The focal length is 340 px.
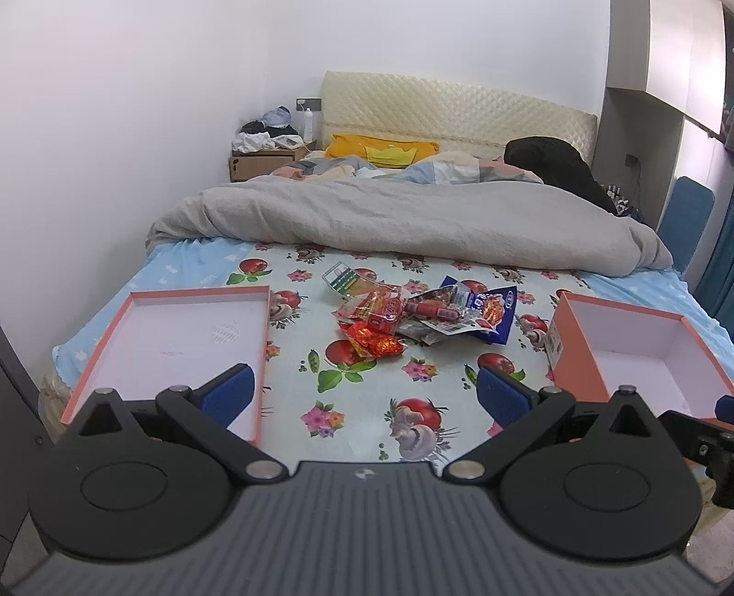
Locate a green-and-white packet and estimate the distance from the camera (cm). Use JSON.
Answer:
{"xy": [341, 277], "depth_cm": 70.1}

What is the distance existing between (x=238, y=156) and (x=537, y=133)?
186.5cm

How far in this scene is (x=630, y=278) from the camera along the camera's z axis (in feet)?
2.81

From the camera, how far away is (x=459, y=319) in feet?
1.89

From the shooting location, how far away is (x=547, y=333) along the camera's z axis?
0.59 m

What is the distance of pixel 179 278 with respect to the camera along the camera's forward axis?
71.1cm

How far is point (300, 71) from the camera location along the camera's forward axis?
6.377 ft

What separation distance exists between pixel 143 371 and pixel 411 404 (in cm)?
42.9

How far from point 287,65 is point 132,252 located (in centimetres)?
162.1

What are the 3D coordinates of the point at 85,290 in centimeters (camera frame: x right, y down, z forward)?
(-97.8, 1.3, 89.2)

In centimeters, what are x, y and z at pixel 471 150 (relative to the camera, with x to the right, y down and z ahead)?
(65.6, -85.3, 196.0)

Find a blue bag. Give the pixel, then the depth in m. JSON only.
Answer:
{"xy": [486, 311], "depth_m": 0.615}

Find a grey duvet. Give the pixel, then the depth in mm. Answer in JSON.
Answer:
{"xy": [412, 220], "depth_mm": 877}

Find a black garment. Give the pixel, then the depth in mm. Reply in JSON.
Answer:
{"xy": [555, 165], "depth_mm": 1228}

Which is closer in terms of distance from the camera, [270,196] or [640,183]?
[270,196]

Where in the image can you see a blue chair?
[683,215]

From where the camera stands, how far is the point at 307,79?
6.461ft

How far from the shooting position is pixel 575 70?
5.246ft

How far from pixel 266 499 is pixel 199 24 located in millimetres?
1849

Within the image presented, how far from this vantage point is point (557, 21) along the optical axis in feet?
4.76

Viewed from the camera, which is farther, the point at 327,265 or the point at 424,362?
the point at 327,265
